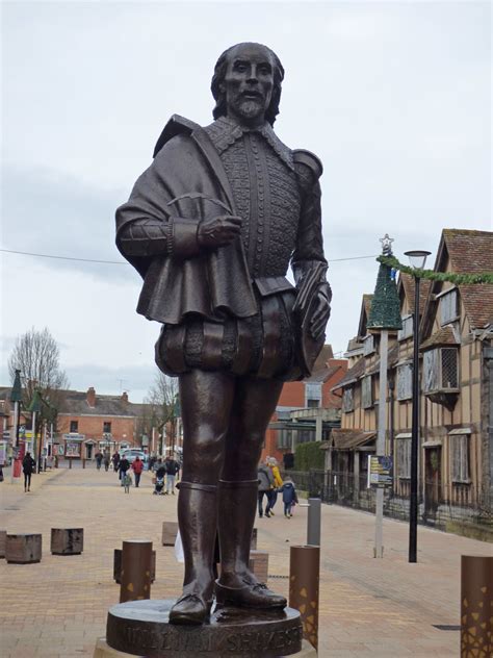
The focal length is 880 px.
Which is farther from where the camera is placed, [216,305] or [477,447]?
[477,447]

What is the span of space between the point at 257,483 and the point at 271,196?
60.3 inches

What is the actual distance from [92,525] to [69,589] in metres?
9.63

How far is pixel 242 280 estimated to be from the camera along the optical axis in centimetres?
438

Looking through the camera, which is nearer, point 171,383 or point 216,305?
point 216,305

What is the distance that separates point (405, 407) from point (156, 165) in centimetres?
2912

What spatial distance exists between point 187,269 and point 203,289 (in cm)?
13

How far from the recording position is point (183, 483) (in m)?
4.27

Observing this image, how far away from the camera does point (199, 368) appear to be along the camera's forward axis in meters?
4.34

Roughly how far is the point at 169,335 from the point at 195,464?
65 cm

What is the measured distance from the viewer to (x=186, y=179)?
454cm

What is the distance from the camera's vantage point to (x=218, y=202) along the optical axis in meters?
4.44

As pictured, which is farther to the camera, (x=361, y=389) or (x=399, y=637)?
(x=361, y=389)

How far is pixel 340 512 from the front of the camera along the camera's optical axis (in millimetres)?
29625

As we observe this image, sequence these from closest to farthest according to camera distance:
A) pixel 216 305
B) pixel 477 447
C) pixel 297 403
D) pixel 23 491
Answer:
1. pixel 216 305
2. pixel 477 447
3. pixel 23 491
4. pixel 297 403

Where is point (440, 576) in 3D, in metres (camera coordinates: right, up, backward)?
(3.17, -4.03, -14.41)

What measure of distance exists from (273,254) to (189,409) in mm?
928

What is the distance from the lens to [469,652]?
5871 mm

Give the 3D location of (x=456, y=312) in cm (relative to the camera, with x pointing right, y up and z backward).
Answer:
(665, 51, -2798)

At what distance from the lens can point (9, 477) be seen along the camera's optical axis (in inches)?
1898

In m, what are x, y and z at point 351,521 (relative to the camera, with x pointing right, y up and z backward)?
(3.08, -5.65, -25.98)

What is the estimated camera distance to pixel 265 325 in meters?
4.46

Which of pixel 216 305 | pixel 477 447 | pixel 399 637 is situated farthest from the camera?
pixel 477 447
